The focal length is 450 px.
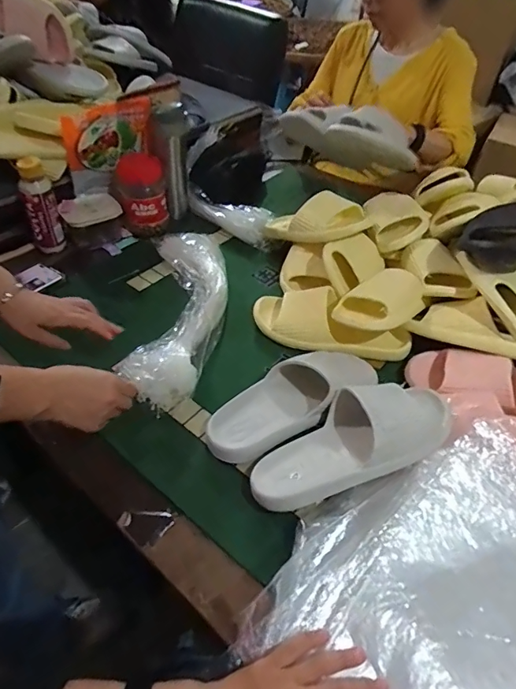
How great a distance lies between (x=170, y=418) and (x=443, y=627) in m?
0.376

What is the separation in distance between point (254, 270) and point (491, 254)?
38.9 centimetres

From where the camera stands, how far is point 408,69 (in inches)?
41.15

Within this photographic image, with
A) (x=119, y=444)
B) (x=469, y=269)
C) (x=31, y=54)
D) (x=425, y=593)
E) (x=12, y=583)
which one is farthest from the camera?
(x=31, y=54)

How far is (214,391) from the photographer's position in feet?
2.295

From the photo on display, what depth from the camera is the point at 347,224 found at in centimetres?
79.7

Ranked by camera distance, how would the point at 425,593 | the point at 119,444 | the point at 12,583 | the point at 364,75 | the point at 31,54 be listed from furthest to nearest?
1. the point at 364,75
2. the point at 31,54
3. the point at 12,583
4. the point at 119,444
5. the point at 425,593

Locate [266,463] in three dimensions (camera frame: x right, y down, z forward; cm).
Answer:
(1.0, 14.4, 54.8)

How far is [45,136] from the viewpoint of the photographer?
0.809 metres

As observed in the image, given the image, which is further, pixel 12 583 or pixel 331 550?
pixel 12 583

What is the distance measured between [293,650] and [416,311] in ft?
1.613

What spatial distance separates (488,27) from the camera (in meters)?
1.621

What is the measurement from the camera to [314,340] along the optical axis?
707 mm

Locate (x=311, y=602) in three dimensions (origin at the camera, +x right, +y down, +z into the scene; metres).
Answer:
(0.052, 0.254, 0.448)

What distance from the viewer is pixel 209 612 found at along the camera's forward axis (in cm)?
45.9

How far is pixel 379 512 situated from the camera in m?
0.494

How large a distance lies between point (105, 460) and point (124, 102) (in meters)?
0.633

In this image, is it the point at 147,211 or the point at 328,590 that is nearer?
the point at 328,590

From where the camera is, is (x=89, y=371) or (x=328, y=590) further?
(x=89, y=371)

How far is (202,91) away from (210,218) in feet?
1.086

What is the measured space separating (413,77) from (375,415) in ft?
2.940

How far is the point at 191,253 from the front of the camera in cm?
82.6

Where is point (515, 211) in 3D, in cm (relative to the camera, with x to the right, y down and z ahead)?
(38.7, -20.0, 68.7)
